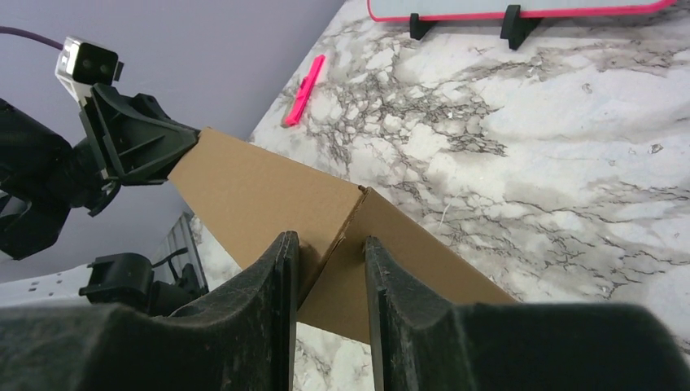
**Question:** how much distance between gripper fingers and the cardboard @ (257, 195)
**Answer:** about 62 millimeters

